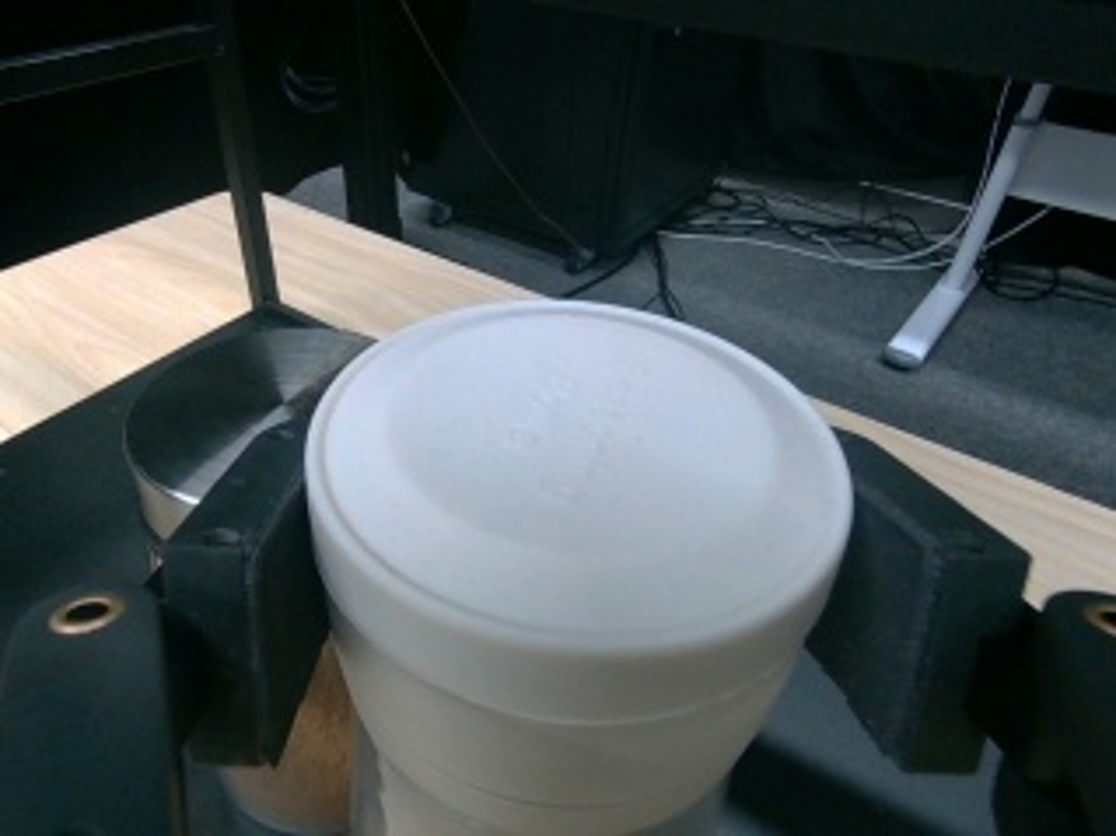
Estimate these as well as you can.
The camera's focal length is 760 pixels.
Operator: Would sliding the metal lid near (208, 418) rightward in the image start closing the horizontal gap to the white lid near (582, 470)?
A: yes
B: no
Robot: A
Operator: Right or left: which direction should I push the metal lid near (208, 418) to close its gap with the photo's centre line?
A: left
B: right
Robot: B
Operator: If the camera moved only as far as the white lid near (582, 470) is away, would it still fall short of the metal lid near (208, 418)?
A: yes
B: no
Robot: A
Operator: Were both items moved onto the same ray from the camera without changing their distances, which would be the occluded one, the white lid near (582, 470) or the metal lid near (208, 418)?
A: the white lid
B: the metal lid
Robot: B
